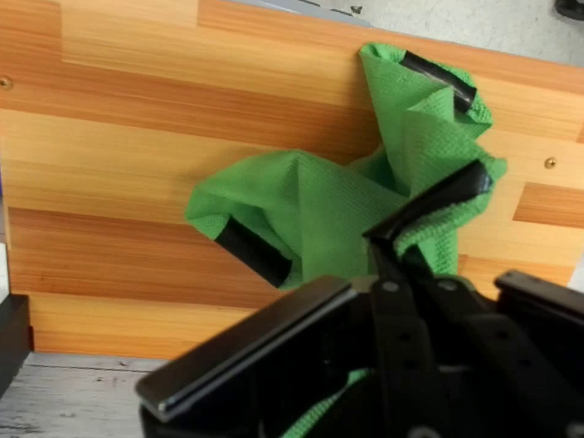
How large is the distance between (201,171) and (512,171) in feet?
0.696

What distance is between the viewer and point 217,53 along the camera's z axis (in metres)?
0.266

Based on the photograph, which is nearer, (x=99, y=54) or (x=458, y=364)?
(x=458, y=364)

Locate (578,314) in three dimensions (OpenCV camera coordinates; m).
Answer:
(0.070, 0.023, 0.104)

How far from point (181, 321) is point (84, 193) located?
0.366ft

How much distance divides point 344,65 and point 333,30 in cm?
2.1

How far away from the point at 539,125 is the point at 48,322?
366 millimetres

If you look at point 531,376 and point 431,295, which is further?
point 431,295

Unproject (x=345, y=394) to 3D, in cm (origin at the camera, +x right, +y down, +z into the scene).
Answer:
(1.1, 3.6, 9.0)

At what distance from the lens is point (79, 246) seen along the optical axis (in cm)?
30.7

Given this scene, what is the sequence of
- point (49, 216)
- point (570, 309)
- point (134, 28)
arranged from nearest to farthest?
point (570, 309) < point (134, 28) < point (49, 216)

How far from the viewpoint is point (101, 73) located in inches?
10.51

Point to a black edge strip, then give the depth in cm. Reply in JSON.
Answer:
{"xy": [444, 191], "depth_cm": 16.1}

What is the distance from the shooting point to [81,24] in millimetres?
256

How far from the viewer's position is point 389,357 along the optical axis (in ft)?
0.293

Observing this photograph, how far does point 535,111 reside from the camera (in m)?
0.286

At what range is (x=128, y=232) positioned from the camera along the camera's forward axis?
0.305 m

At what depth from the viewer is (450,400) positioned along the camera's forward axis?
8.4 cm
